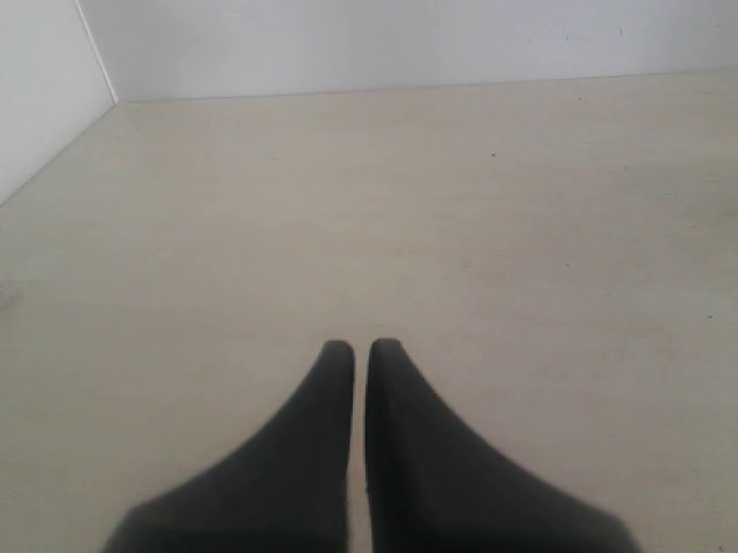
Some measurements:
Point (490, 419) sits 28.8 centimeters from the camera.
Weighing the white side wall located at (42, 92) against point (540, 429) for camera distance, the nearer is point (540, 429).
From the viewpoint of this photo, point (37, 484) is 29.6 centimeters away.
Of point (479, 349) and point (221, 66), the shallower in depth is point (479, 349).
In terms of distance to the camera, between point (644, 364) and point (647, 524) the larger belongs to point (644, 364).
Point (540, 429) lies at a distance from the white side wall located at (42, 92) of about 60.1 centimeters.
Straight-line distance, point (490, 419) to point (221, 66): 54.5 centimeters.
